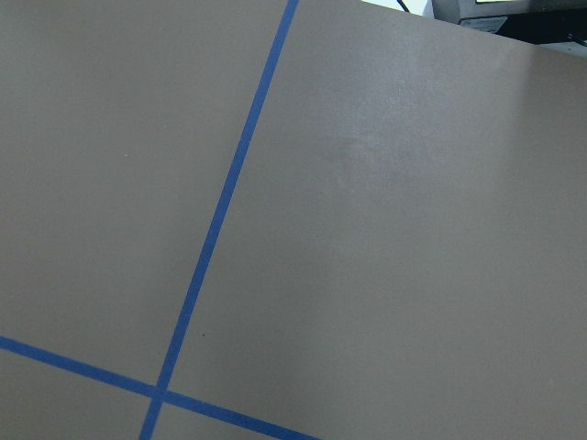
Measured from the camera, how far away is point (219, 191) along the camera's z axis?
1.268 ft

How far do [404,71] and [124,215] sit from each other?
0.963 feet

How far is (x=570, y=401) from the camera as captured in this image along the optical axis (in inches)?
13.93

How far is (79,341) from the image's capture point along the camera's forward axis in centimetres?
36.7

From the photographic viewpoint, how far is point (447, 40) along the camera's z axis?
40.6cm

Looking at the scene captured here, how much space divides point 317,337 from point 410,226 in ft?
0.419

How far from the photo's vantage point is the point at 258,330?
1.202 feet

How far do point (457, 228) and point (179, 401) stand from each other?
0.933ft

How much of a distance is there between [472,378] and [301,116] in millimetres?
275

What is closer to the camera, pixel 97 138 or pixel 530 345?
pixel 530 345

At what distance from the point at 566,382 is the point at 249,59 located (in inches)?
15.88

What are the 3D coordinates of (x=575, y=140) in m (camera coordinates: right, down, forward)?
(0.260, -0.072, 0.389)

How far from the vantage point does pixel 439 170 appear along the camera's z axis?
386 millimetres

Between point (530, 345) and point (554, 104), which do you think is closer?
point (530, 345)

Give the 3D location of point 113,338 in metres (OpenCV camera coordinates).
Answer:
(-0.157, 0.105, 0.367)

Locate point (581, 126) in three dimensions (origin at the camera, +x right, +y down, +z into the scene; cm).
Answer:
(26.7, -8.5, 39.1)

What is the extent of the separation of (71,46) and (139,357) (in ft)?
0.996

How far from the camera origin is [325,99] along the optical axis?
0.399 metres

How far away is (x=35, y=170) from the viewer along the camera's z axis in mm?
392

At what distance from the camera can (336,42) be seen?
0.407 meters

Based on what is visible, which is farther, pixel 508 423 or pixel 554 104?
pixel 554 104
